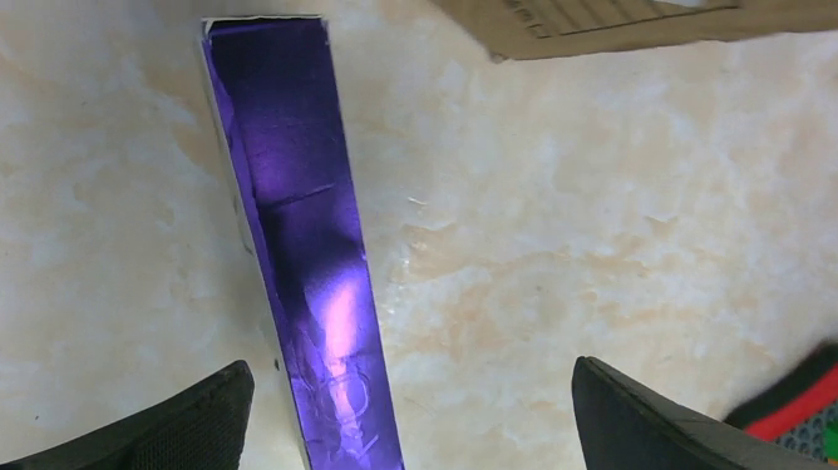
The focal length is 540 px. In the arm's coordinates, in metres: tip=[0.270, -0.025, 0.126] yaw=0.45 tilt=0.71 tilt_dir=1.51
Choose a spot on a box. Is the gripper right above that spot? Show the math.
Box: at (267, 57)
Where the gripper would land: (350, 311)
Gap right in the picture ≈ -0.025 m
Gap up in the picture ≈ 0.088 m
Picture right, in the arm's axes = (cos(yaw), sin(yaw)) = (cos(0.45), sin(0.45)) = (0.900, 0.435)
Picture up, in the arm's axes = (-sin(yaw), cos(yaw)) = (-0.435, 0.900)
Move = gap right * picture right + gap up * picture up = -0.025 * (0.900, 0.435) + 0.088 * (-0.435, 0.900) = (-0.061, 0.068) m
Goal = tip + move = (0.270, -0.025) + (-0.061, 0.068) = (0.209, 0.043) m
Length of the move = sqrt((-0.061)^2 + 0.068^2) = 0.091 m
Lined up (within 0.02 m)? 0.091 >= 0.02, so no
